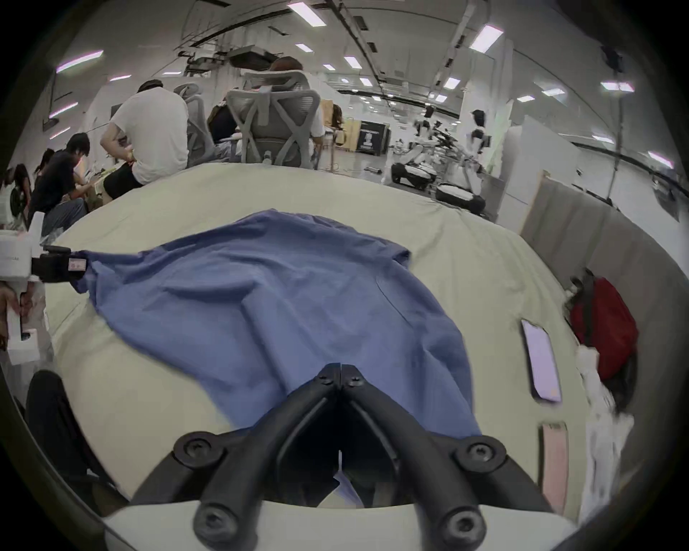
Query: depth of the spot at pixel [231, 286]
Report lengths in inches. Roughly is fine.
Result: 9 in.
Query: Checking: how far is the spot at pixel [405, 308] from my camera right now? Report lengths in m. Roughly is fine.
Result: 0.27 m.
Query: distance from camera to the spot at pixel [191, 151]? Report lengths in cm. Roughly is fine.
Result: Somewhere near 112 cm.
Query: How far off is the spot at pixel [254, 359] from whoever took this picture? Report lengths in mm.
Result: 186 mm, roughly.
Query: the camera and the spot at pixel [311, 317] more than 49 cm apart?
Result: No.
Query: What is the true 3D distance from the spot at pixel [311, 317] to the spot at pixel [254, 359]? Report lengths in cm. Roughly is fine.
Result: The distance is about 8 cm.
